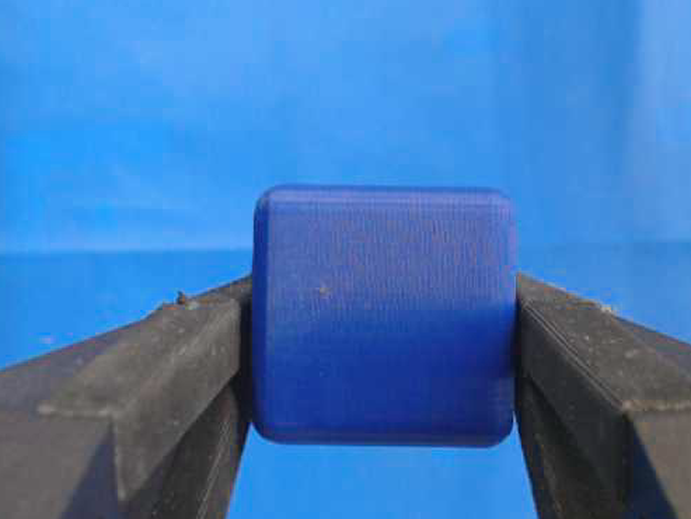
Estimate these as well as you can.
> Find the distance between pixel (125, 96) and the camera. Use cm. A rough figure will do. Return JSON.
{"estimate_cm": 41}
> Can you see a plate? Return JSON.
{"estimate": false}
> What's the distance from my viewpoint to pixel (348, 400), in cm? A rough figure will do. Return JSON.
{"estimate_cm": 14}
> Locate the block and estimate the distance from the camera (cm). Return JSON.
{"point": [384, 313], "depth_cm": 14}
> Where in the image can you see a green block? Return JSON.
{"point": null}
